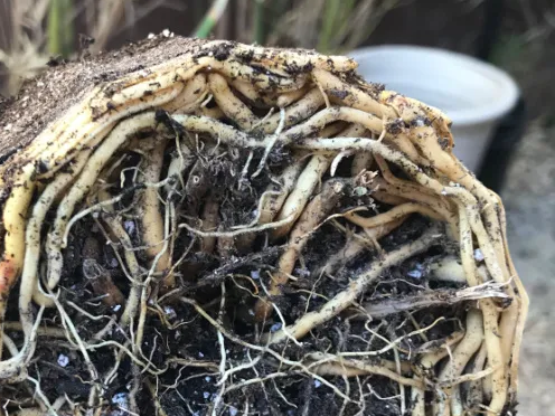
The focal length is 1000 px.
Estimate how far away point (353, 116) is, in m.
0.452
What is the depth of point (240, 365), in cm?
48.3
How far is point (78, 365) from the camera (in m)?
0.467
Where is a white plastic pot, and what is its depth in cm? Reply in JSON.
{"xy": [447, 90], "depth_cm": 123.0}
